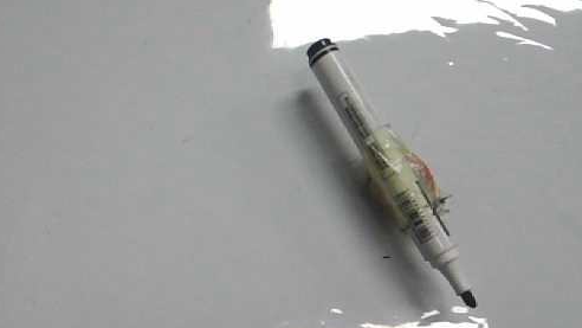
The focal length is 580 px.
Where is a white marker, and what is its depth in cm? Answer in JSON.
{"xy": [406, 185], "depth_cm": 25.4}
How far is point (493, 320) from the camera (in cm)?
26.6
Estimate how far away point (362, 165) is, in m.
0.28
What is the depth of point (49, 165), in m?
0.28
